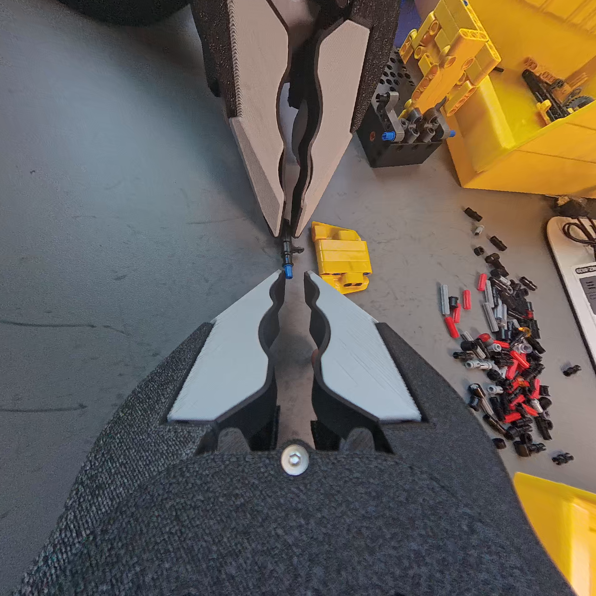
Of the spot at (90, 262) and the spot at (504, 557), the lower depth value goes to the spot at (504, 557).
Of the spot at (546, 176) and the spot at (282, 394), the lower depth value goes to the spot at (282, 394).
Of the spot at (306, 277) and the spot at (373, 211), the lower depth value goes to the spot at (306, 277).
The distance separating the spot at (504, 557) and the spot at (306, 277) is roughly 11.4 cm.
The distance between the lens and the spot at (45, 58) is 15.0 cm.
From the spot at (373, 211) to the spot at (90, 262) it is 18.8 cm.
